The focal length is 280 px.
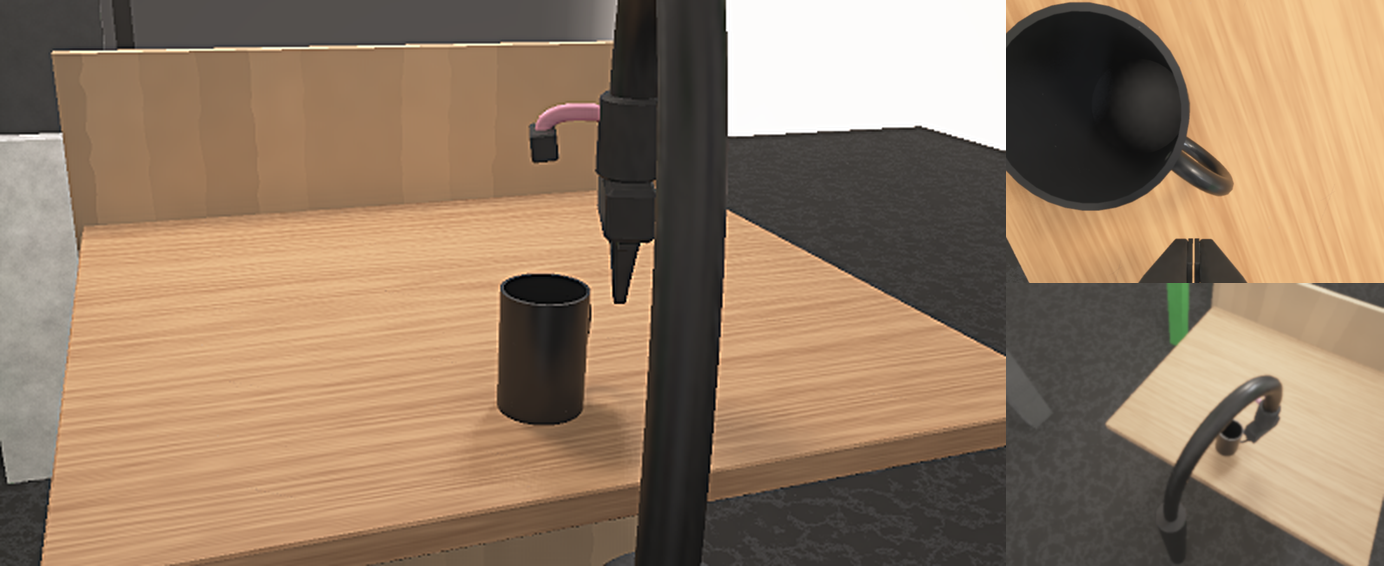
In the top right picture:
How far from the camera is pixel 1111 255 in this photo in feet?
0.737

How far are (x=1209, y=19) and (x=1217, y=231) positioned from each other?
0.164m

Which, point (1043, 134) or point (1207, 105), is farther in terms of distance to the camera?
point (1207, 105)

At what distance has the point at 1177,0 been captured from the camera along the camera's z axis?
7.80 inches

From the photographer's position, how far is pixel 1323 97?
209 mm

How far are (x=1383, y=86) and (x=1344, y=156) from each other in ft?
0.197

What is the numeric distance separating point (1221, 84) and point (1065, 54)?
11.1cm

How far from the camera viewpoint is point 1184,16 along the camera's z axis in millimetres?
200

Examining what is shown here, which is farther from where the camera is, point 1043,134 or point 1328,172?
point 1328,172

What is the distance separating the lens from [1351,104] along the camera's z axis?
0.210m

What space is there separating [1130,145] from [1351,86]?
17.3 centimetres

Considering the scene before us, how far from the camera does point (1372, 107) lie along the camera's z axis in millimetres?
211

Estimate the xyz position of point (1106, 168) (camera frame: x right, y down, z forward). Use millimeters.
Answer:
(-51, 15, 157)

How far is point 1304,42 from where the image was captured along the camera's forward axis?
0.203 m

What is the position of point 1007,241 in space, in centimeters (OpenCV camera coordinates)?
(-79.0, 42.2, 116.0)

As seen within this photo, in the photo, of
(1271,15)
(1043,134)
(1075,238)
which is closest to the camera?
(1043,134)

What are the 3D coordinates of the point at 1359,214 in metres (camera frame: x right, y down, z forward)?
(0.133, 0.059, 0.223)

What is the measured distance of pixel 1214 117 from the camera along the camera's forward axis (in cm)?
21.0

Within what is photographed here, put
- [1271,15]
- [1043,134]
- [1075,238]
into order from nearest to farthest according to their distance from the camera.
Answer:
1. [1043,134]
2. [1271,15]
3. [1075,238]

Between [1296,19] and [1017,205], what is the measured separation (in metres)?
0.257

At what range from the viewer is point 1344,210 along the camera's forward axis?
0.222 m

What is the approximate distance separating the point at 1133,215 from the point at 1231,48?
150 mm
